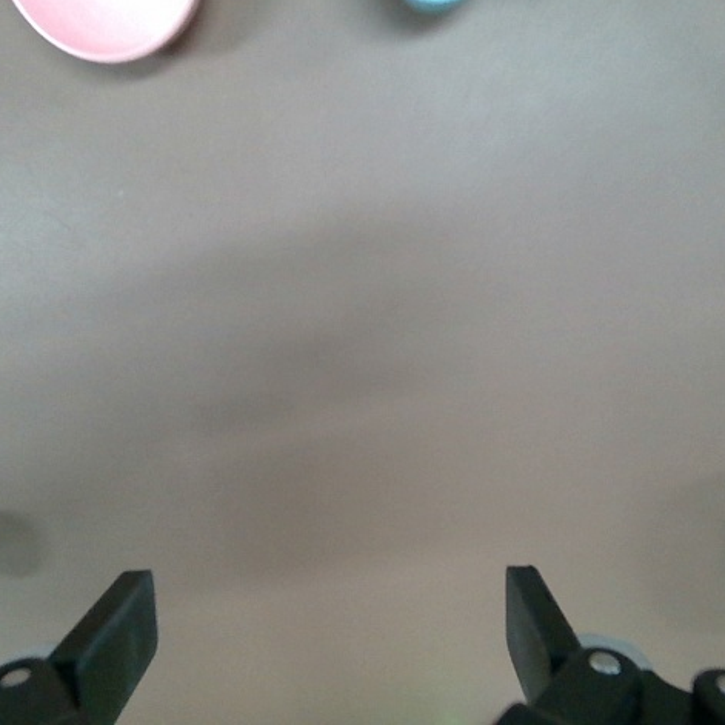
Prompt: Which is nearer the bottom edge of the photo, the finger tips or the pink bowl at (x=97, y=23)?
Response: The finger tips

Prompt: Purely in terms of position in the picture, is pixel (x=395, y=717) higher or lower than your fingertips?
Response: Lower

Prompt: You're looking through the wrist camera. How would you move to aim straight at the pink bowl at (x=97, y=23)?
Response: Left: 18.3 cm, up: 26.6 cm

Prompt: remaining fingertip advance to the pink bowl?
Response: 29.0 cm

